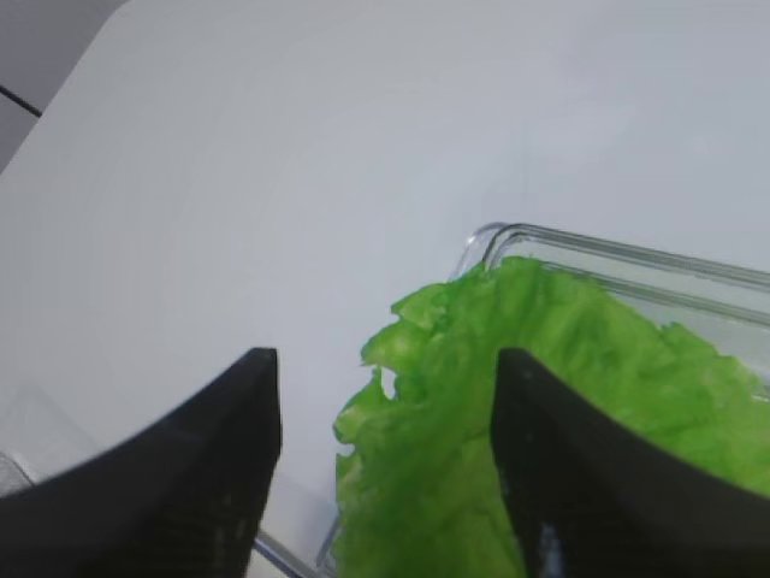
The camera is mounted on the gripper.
- To get the tool pointing straight at the lettuce located at [418, 490], which way do I go and by how much? Give it in centimeters. Return JSON. Count left and up as positive.
- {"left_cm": -0.8, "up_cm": -4.0}
- I need the approach-axis distance from the fingertips to the lettuce located at [418, 490]. Give it in centimeters. Return JSON.
- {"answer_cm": 1.6}
